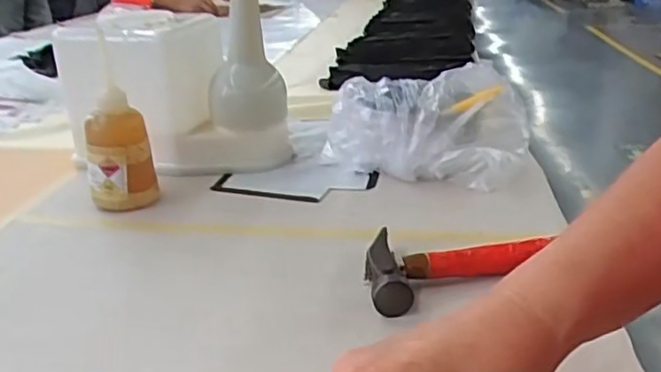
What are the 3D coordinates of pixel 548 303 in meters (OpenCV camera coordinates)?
(0.096, 0.051, 0.276)

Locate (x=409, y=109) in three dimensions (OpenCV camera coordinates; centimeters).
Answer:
(8.0, -7.7, 63.5)

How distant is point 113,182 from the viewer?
603 mm

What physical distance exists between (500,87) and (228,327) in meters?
0.367

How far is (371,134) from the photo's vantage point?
2.158 feet

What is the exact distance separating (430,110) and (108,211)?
333 mm

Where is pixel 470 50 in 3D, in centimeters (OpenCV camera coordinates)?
(26.0, -25.2, 117.2)

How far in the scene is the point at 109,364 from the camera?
40.5 centimetres

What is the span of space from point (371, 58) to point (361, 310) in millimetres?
744

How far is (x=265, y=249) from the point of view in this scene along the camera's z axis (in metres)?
0.547

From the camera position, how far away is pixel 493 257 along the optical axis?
18.60 inches

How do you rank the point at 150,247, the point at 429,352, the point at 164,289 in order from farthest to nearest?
the point at 150,247, the point at 164,289, the point at 429,352

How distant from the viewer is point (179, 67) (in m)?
0.692

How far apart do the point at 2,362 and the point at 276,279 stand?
198 millimetres

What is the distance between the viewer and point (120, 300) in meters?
0.475

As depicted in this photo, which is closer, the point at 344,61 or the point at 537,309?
the point at 537,309

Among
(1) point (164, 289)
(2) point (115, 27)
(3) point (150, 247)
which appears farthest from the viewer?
(2) point (115, 27)

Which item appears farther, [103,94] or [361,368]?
[103,94]

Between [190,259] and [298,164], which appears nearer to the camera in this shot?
[190,259]

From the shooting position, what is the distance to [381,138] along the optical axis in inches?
25.62

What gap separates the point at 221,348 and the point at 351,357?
169mm

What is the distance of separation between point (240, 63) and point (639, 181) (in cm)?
44.7

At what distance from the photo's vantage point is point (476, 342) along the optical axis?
25.8 centimetres
